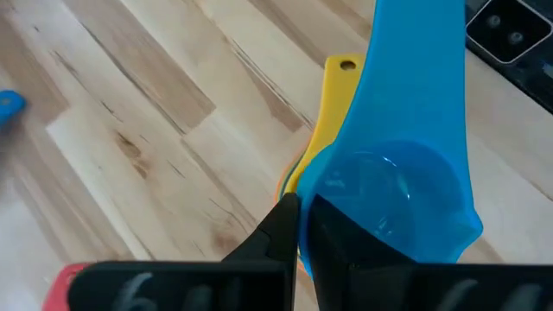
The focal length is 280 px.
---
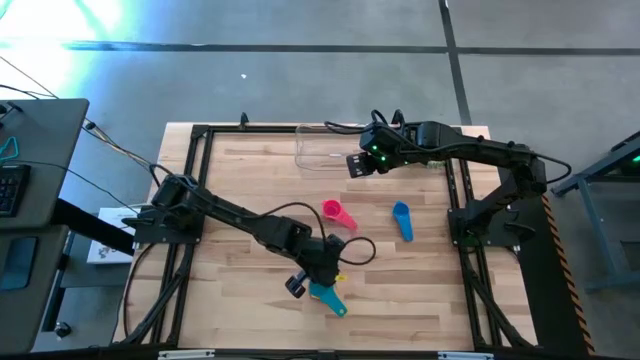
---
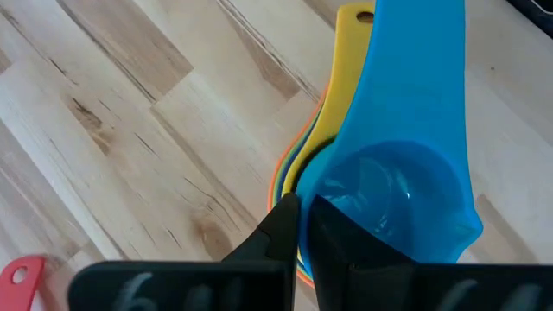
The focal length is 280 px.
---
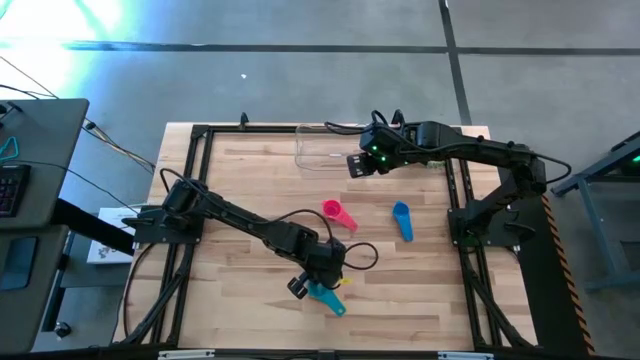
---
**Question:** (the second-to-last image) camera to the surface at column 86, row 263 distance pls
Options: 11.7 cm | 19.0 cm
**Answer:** 19.0 cm

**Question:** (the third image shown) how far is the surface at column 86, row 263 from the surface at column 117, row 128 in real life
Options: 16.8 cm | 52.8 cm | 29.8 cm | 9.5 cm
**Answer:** 9.5 cm

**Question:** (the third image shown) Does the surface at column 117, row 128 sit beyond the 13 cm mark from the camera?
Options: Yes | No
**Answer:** Yes

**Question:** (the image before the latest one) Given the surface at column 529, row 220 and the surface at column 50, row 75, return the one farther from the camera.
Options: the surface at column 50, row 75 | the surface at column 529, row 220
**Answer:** the surface at column 50, row 75

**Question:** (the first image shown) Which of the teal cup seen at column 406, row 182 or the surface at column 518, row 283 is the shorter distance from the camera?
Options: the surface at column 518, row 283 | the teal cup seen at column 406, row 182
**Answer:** the surface at column 518, row 283

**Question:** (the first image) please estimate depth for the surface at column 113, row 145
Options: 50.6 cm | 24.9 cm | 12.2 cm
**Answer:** 24.9 cm

